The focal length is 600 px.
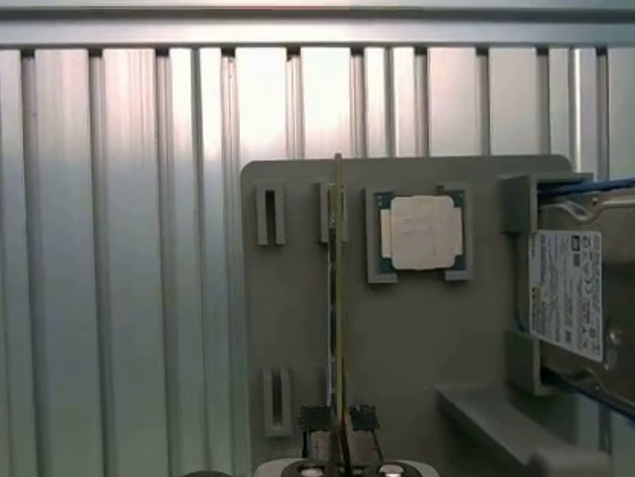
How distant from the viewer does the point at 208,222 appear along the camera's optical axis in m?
0.37

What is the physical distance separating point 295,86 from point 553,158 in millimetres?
168

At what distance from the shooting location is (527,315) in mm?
359

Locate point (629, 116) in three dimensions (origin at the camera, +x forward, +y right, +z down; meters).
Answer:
(0.394, 0.202, -0.079)

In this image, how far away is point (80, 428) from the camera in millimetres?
359

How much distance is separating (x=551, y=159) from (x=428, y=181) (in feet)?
0.27

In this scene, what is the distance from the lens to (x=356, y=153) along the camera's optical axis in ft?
1.23

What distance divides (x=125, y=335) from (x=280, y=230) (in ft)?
0.38

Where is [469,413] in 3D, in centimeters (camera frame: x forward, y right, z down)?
(32.9, 8.3, 9.5)

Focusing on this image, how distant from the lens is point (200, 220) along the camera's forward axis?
366mm

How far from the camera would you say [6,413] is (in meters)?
0.35

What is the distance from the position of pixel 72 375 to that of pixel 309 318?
0.15 metres

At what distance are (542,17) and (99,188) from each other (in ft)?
0.98

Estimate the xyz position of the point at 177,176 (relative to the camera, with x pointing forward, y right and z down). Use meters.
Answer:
(0.364, -0.085, -0.038)

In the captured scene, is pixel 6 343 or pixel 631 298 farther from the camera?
pixel 6 343

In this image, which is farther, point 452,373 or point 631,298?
point 452,373

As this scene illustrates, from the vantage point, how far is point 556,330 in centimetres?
32.4

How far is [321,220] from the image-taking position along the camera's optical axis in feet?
1.14

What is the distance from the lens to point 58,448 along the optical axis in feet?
1.17

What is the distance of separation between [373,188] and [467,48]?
4.41 inches

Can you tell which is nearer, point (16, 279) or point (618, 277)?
point (618, 277)
